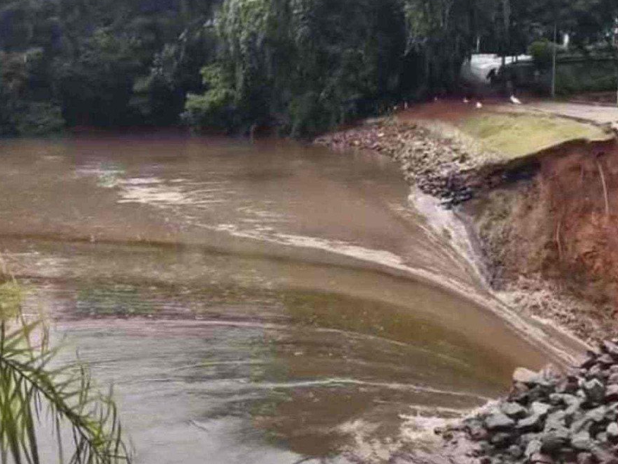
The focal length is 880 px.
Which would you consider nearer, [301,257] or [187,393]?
[187,393]

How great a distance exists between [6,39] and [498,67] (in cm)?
1974

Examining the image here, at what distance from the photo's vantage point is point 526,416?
702 cm

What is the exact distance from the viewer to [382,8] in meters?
30.8

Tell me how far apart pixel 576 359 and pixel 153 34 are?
95.7 feet

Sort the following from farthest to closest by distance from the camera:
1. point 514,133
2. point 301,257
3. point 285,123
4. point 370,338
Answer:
point 285,123, point 514,133, point 301,257, point 370,338

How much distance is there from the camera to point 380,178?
2176 cm

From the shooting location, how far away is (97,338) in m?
9.97

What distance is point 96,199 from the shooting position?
19.4 m

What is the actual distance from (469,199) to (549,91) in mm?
15142

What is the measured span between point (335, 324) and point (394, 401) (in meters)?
2.49

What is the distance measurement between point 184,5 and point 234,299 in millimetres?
27101

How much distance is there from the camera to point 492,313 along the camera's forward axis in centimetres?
1226

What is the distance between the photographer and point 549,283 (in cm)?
1402

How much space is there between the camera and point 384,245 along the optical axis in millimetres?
15072

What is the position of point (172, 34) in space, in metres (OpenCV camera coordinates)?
(-5.71, -8.25, 36.52)

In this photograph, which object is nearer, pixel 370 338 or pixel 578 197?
pixel 370 338

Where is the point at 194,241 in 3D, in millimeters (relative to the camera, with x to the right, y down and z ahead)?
(-2007, 166, 15297)

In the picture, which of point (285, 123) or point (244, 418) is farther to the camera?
point (285, 123)

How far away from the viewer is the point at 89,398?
8.43 feet

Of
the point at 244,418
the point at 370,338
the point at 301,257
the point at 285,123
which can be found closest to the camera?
the point at 244,418

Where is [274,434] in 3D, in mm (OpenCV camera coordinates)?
(-298, 1743, 7567)

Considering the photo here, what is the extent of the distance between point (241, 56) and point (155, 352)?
78.8 ft
